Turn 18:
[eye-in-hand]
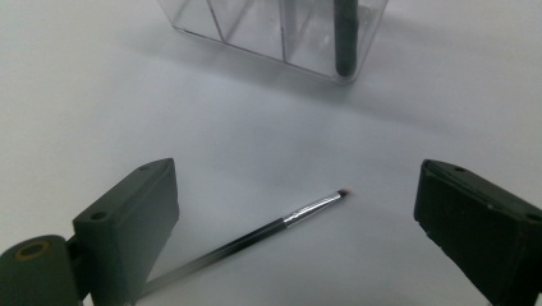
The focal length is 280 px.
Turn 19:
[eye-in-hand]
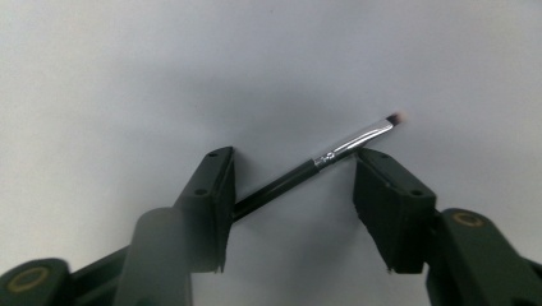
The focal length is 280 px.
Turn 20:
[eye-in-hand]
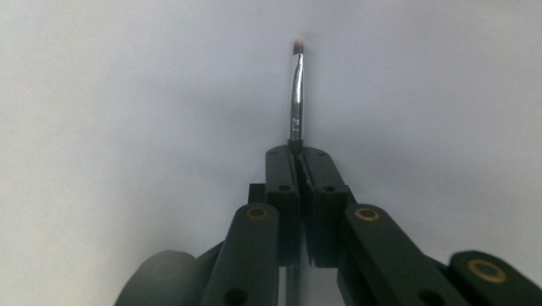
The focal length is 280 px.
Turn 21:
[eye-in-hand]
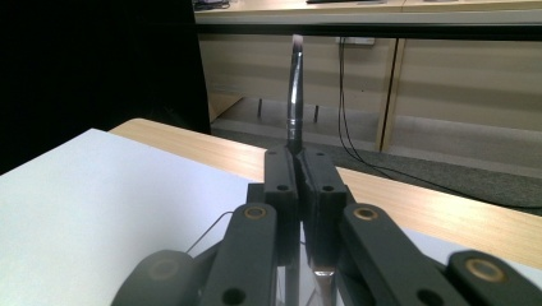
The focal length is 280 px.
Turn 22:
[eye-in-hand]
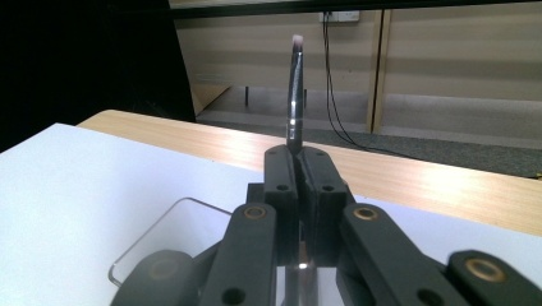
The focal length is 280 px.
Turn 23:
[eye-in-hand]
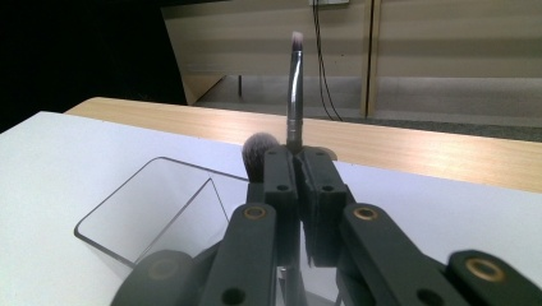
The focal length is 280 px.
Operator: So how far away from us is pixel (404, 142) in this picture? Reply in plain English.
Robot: Pixel (404, 142) sits about 330mm away.
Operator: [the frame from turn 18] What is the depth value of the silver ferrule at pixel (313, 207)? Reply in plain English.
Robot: It's about 140mm away.
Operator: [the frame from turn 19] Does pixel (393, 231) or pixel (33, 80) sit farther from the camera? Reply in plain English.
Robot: Pixel (33, 80) is deeper.
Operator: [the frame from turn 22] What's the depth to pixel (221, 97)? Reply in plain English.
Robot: 2115mm.
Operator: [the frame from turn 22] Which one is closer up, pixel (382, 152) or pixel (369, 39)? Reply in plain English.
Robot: Pixel (369, 39) is nearer.
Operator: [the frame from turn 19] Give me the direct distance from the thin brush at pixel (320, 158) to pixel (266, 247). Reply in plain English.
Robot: That's roughly 43mm.
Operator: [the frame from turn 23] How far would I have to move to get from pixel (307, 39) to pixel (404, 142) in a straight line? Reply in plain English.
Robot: Looks like 1124mm.
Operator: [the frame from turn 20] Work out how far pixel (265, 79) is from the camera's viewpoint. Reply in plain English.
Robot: Pixel (265, 79) sits about 106mm away.
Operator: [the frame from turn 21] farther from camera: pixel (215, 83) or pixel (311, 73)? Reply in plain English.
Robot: Farther: pixel (215, 83)
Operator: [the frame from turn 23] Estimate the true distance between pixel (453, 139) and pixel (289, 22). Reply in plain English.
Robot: ~1158mm
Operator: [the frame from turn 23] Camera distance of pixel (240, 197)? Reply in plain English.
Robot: It's roughly 158mm from the lens.
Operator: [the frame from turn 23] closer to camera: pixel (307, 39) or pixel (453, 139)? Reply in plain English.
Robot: I'd say pixel (453, 139).
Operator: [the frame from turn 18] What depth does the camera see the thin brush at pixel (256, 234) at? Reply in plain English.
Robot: 138mm from the camera.
